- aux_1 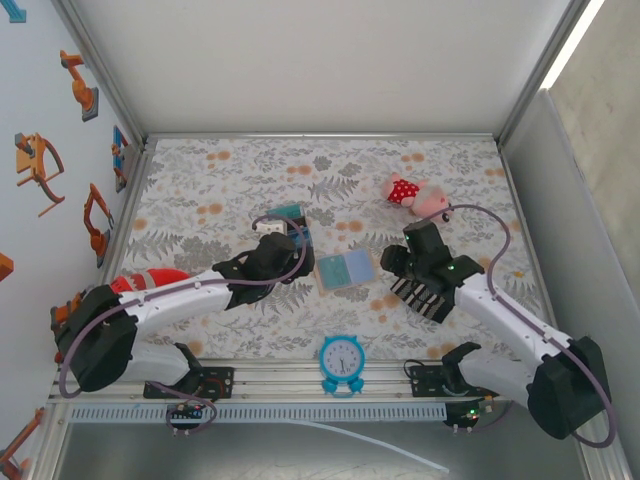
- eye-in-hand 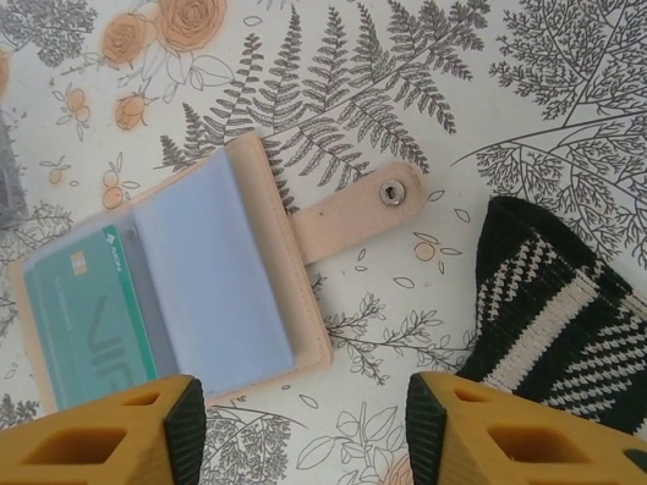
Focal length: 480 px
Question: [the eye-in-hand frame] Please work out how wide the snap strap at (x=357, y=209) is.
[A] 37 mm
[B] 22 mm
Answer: [B]

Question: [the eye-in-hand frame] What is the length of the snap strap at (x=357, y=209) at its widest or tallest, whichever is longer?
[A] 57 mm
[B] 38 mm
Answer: [A]

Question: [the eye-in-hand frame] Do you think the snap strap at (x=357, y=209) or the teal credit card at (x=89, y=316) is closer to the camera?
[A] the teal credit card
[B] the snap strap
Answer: [B]

